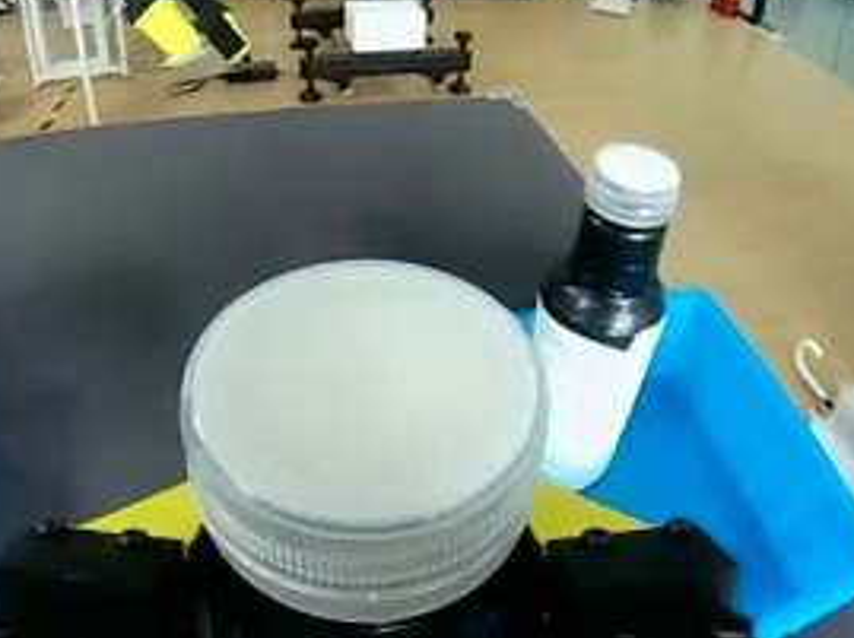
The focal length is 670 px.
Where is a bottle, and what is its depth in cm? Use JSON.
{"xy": [604, 296], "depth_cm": 29.1}
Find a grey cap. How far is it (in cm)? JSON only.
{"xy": [633, 179], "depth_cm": 26.5}
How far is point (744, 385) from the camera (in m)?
0.361
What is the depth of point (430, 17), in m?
2.828
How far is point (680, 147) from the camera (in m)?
2.334
